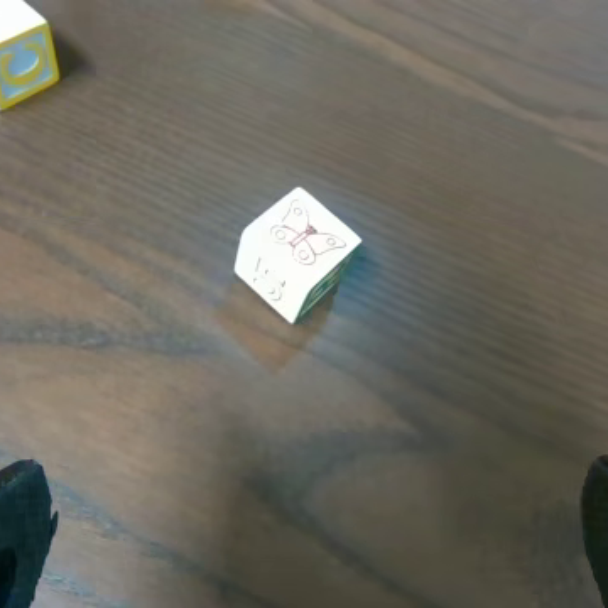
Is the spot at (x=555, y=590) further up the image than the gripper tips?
no

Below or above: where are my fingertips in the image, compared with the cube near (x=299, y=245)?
below

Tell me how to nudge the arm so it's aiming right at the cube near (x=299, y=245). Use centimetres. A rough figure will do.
0 cm left / 1 cm up

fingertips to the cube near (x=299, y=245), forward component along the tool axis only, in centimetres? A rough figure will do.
about 10 cm

